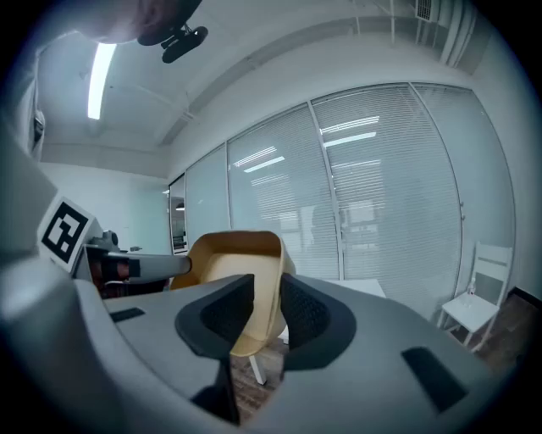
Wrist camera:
Input: What's the camera depth reading for point (260, 159) (m)?
Output: 1.279 meters
Input: What's the camera depth reading for point (278, 150) (m)?
Output: 1.183 meters
Input: What's the camera depth reading for point (284, 134) (m)?
Output: 1.158 meters
Input: What's the camera depth reading for point (338, 277) (m)?
Output: 0.910 meters
Input: What's the camera depth reading for point (299, 191) (m)?
Output: 1.083 meters
Input: What's the camera depth reading for point (251, 125) (m)?
Output: 1.324 meters
Input: the camera and point (238, 219) more than 3 meters apart? Reply YES or NO.
Output: NO
